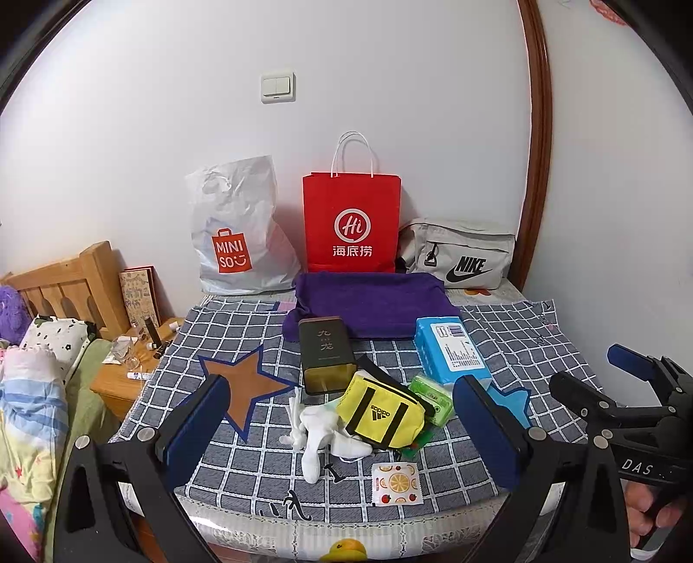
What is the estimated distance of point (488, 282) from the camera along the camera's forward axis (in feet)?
2.233

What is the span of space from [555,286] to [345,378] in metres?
0.742

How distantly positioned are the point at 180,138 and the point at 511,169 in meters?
1.016

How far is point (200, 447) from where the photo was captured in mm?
74

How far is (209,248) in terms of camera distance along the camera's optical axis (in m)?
0.555

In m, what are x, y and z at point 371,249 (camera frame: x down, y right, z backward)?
(-0.128, 0.074, -0.653)

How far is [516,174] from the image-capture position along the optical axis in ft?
2.174

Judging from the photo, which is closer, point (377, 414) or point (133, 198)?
point (377, 414)

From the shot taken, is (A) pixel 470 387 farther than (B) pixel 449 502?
No

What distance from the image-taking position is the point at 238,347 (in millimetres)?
484

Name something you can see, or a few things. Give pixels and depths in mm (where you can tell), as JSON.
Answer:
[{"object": "dark tin", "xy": [325, 353], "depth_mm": 391}, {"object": "bed", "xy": [35, 390]}, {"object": "red paper bag", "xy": [351, 225], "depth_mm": 619}, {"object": "Miniso plastic bag", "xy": [236, 234], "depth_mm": 523}, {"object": "green tissue pack", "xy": [431, 396], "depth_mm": 340}, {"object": "grey Nike bag", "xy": [459, 256], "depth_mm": 647}]

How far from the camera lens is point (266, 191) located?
0.511m

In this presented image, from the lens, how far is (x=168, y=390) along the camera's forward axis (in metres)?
0.361

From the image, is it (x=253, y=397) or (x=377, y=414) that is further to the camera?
(x=253, y=397)

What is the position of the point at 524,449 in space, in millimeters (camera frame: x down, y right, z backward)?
(44, 55, -56)

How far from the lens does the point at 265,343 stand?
494 mm

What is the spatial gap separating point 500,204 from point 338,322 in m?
0.685

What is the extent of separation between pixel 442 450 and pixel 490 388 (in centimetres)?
15.7
